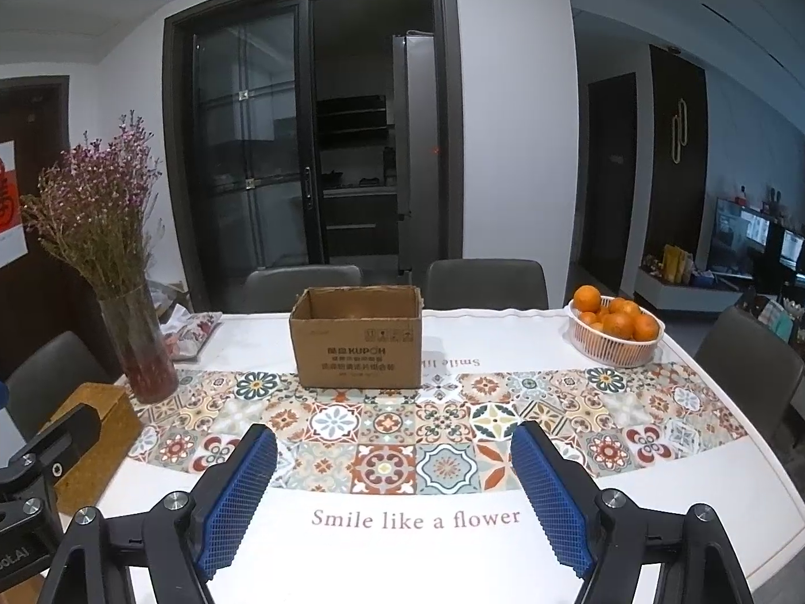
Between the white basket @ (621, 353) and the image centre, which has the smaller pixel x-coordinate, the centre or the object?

The centre

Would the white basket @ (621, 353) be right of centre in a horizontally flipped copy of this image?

No

